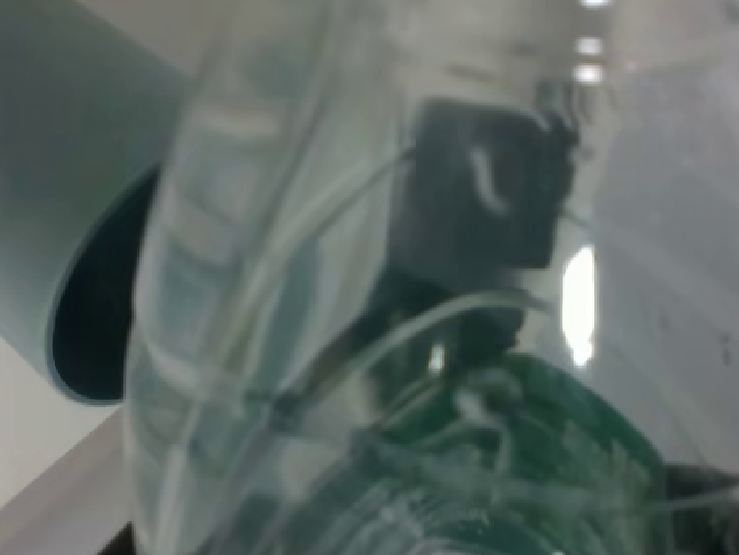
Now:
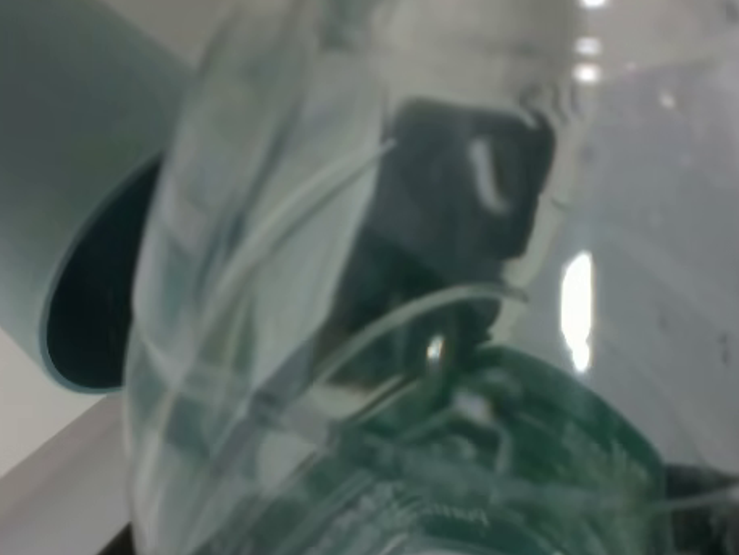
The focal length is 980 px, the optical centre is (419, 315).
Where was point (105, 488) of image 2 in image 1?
[122, 499]
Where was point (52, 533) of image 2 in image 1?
[70, 546]
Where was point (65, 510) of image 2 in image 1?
[82, 523]
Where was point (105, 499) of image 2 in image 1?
[122, 510]
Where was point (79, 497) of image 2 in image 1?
[96, 509]
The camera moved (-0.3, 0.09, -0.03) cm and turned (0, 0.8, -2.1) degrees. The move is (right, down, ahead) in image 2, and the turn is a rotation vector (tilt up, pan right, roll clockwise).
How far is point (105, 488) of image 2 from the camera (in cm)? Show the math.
In image 1: (122, 499)
Lens distortion: small
Without the rotation = (122, 499) rotated by (0, -0.8, 2.1) degrees = (100, 489)
Disparity in x = 100 - 105 = -5 px, too small to triangulate
Estimated depth ≈ 49.2 cm
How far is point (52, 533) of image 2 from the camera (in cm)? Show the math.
In image 1: (70, 546)
Lens distortion: small
Without the rotation = (70, 546) rotated by (0, -0.8, 2.1) degrees = (46, 534)
Disparity in x = 46 - 52 = -6 px, too small to triangulate
Estimated depth ≈ 47.5 cm
